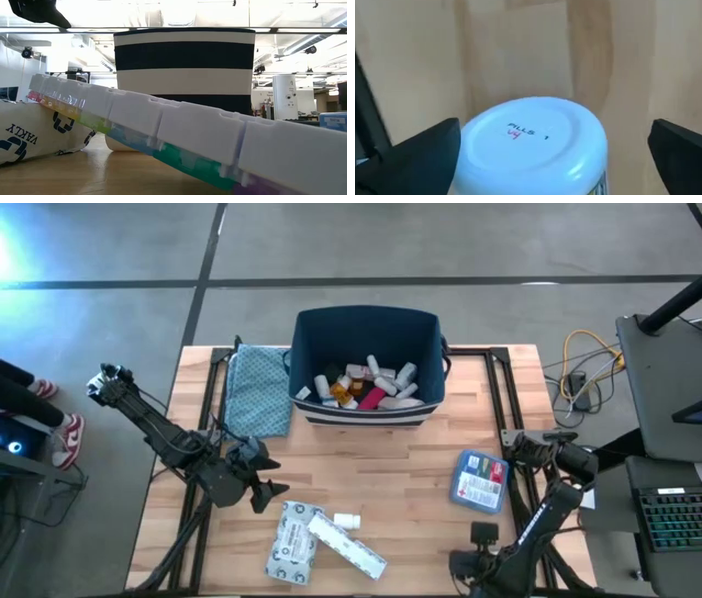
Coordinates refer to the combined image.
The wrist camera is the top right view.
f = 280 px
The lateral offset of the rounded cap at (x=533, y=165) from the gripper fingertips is 11 mm to the left.
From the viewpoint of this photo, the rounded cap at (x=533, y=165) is 98 mm away.
